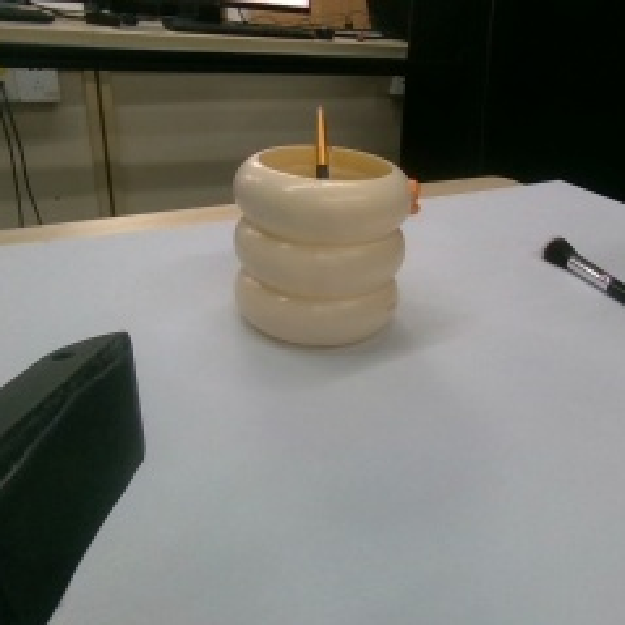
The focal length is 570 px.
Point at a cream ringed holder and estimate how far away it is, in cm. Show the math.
Position in the image: (320, 244)
Opposite edges: (236, 245), (404, 245)
Size in pixels = 404 − 236 = 168 px
True size ≈ 9.5 cm
Depth = focal length × true size ÷ size in pixels = 570 × 9.5 ÷ 168 = 32.2 cm
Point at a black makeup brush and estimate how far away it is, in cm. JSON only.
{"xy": [621, 286], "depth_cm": 43.1}
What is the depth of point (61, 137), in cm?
135.3
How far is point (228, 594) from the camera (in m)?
0.193
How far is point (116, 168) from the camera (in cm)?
148.0
